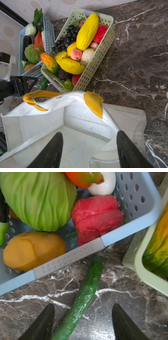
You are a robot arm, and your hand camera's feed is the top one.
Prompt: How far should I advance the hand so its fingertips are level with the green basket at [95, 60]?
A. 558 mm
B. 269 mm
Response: B. 269 mm

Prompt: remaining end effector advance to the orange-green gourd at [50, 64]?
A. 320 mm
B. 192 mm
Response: A. 320 mm

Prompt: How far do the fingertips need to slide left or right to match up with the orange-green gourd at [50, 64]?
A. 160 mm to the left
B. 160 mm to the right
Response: A. 160 mm to the left

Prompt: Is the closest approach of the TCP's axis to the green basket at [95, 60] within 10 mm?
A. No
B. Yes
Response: A. No

